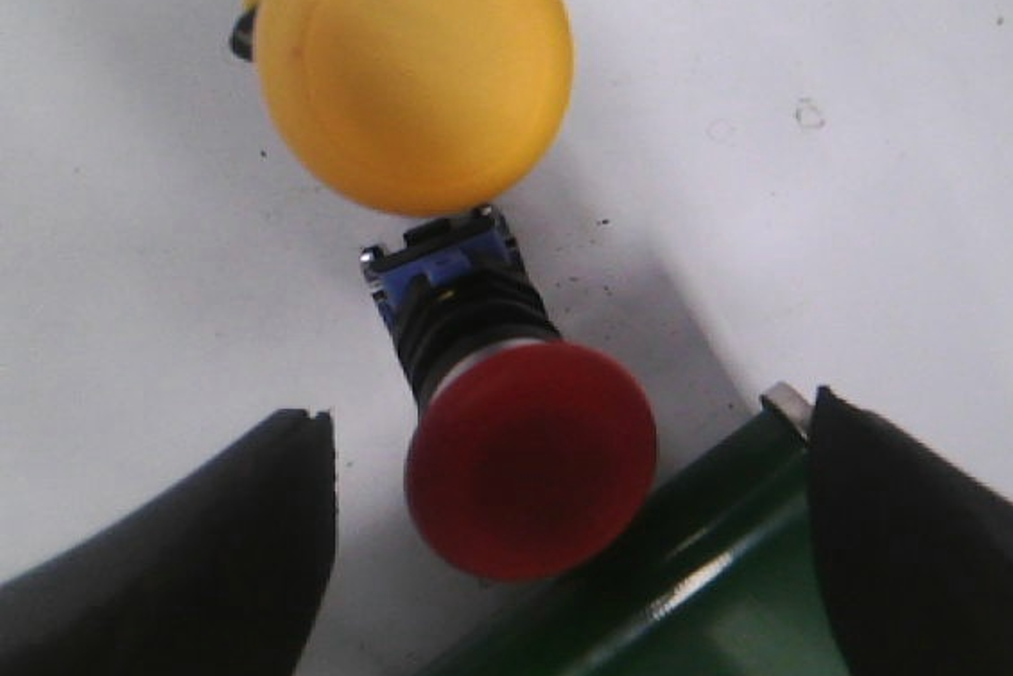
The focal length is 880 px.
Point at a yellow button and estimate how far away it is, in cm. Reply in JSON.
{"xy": [416, 49], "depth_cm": 10.5}
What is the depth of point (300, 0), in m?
0.101
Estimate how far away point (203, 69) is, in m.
0.167
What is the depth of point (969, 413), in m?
0.259
